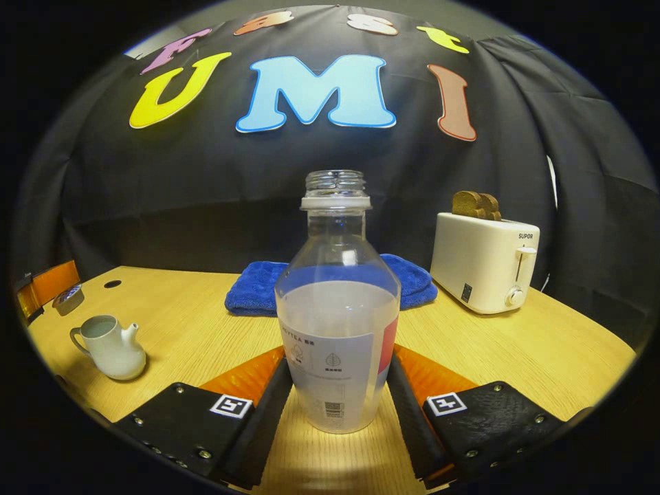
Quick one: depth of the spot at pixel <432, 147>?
0.432 meters
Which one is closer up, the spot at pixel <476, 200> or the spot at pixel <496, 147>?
the spot at pixel <476, 200>
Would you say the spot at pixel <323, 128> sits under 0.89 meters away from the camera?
yes
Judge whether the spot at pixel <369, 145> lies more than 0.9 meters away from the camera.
no
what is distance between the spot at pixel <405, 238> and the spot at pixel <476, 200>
0.206 meters
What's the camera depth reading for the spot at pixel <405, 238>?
0.481 meters
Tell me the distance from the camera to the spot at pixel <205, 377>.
0.159 meters
